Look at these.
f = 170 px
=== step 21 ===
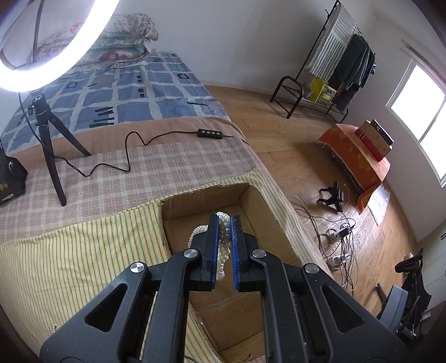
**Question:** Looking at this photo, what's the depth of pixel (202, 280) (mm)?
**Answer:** Roughly 64 mm

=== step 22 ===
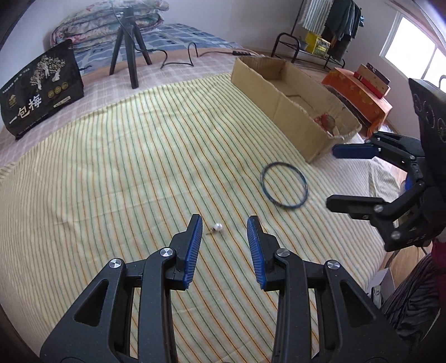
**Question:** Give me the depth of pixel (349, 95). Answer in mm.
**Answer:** Roughly 1125 mm

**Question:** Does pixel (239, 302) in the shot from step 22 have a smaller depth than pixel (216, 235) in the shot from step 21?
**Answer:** No

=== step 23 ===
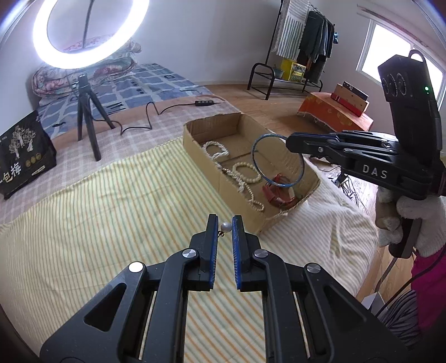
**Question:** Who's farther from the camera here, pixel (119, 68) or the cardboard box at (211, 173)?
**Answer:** Pixel (119, 68)

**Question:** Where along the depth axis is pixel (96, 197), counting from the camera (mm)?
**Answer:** Roughly 239 mm

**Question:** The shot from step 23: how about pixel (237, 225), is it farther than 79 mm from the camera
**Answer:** Yes

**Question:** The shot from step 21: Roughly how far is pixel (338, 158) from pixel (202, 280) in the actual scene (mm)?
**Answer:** Roughly 1594 mm

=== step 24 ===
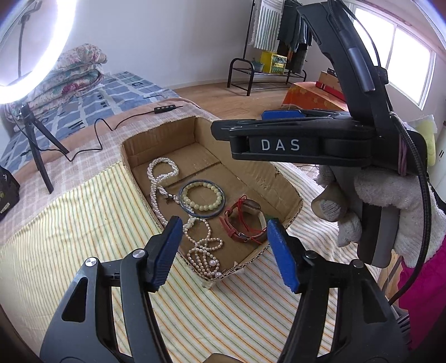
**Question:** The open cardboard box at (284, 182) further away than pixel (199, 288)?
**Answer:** Yes

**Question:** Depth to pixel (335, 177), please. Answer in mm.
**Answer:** Roughly 101 mm

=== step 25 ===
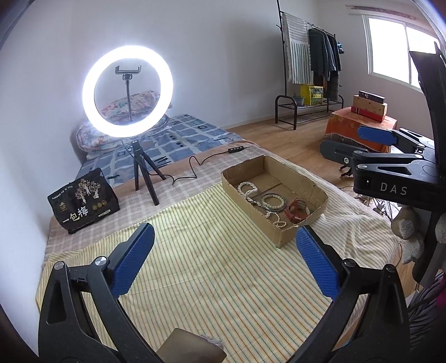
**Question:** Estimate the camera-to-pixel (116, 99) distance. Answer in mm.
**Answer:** Roughly 1218 mm

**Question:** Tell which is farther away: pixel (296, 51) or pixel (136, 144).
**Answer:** Pixel (296, 51)

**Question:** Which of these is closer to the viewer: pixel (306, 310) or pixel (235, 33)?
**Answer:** Pixel (306, 310)

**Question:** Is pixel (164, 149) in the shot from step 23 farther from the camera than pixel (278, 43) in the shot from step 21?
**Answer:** No

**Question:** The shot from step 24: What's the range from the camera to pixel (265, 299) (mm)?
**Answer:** Roughly 164 mm

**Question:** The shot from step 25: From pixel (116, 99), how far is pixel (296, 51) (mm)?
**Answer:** Roughly 1969 mm

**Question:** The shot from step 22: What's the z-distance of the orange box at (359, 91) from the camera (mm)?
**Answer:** Roughly 1021 mm

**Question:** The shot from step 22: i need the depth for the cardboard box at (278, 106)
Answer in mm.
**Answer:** Roughly 246 mm

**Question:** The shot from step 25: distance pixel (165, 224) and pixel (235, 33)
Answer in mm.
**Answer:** Roughly 2024 mm

